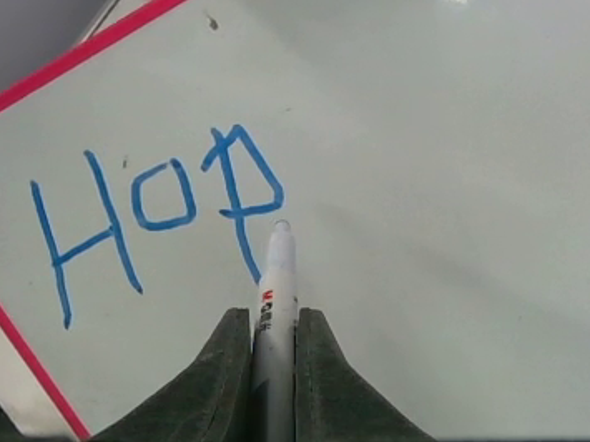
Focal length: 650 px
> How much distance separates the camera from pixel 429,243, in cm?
Roughly 23.3 cm.
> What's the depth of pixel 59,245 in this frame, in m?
Estimated at 0.257 m.
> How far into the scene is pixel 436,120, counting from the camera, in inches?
It's about 8.8 in away.
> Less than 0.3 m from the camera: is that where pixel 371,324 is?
yep
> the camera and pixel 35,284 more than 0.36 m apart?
nope
